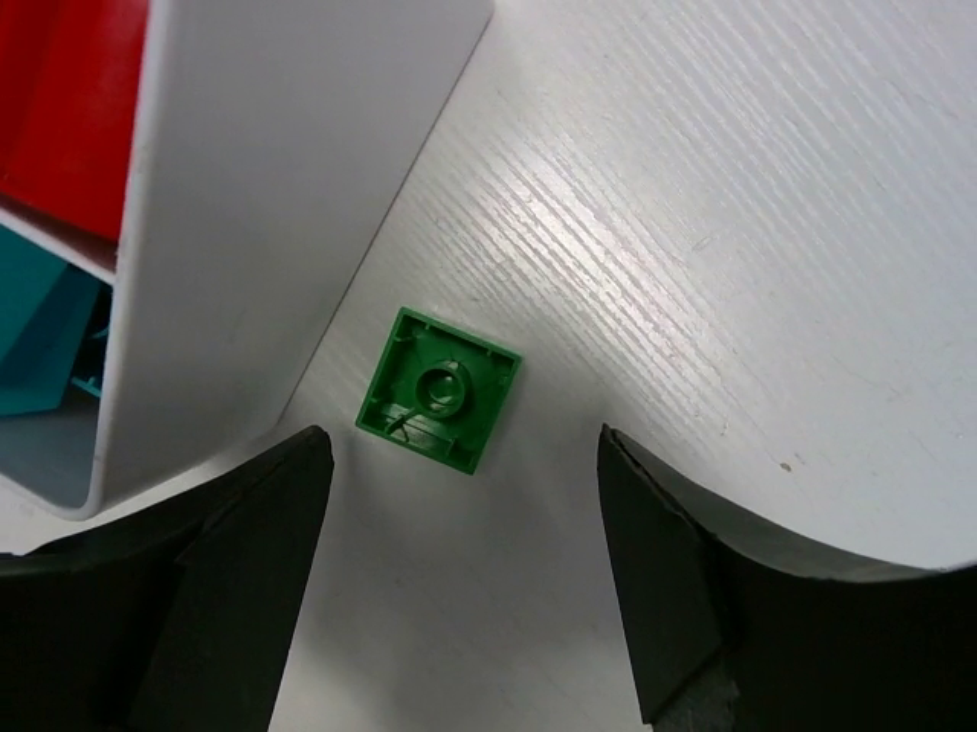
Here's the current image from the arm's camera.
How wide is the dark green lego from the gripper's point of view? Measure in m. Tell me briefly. 0.031 m wide.
